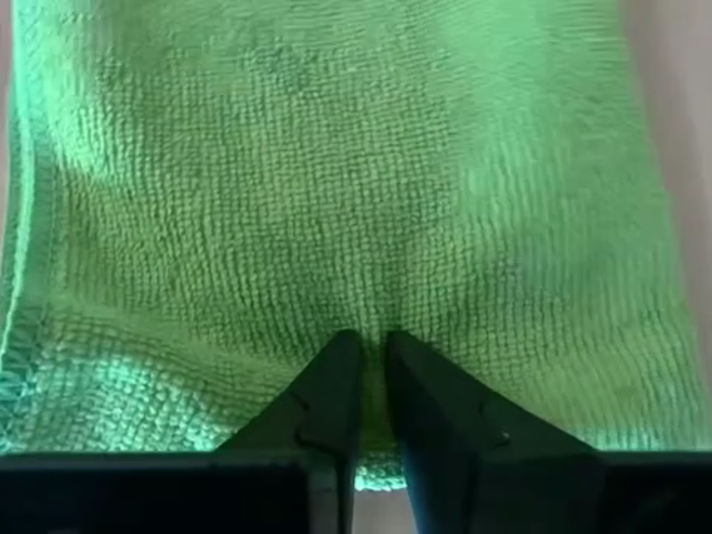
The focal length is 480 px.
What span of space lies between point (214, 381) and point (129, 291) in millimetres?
29

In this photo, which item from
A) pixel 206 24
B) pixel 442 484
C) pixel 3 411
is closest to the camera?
pixel 442 484

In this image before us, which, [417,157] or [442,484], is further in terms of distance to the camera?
[417,157]

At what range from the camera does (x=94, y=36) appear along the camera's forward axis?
11.2cm

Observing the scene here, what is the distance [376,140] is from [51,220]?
0.256 ft

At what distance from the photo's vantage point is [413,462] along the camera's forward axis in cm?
8.5

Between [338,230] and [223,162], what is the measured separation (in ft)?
0.10

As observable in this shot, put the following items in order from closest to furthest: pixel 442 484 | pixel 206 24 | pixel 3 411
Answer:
pixel 442 484 → pixel 3 411 → pixel 206 24

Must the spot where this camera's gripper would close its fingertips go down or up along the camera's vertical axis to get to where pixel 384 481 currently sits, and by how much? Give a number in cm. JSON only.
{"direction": "down", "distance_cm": 2.4}

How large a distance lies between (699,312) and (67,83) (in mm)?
156

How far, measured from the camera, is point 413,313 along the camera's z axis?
10.8 cm

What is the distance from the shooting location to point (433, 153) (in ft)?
0.37

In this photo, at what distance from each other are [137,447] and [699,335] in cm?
12.6

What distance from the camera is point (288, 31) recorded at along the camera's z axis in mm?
118

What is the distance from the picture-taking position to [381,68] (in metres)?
0.12

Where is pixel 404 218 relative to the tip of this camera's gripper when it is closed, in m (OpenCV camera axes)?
(0.006, -0.031, 0.001)

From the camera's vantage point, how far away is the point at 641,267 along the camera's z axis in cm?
11.1

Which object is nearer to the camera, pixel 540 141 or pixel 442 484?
pixel 442 484

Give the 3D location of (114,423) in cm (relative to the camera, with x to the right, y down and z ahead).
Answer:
(-5.1, 3.3, 9.9)

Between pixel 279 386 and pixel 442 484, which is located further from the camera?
pixel 279 386

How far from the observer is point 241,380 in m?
0.10

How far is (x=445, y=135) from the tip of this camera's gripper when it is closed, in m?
0.05

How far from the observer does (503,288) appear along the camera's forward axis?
0.11 metres

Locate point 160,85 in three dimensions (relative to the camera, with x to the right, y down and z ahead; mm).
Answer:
(-47, -44, 114)

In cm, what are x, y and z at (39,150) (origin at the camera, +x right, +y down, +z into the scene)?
(-7.5, -2.8, 11.1)

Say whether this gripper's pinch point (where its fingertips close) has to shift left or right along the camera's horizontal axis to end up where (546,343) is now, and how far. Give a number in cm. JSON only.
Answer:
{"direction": "right", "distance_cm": 3.7}

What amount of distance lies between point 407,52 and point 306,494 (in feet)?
0.36
